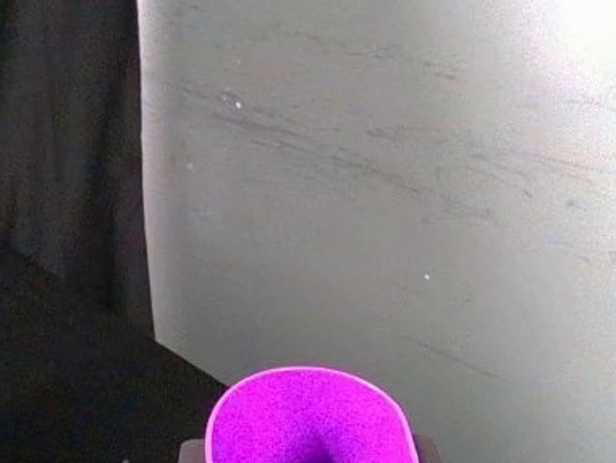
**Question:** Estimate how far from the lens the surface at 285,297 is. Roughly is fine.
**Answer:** 37 inches.

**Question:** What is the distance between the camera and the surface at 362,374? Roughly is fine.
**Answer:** 35 inches.

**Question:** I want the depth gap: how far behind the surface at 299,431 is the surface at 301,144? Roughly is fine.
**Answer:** 27 inches.

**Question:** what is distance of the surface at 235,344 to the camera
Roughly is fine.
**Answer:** 41 inches.

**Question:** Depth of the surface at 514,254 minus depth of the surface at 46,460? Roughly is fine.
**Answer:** 9 inches.

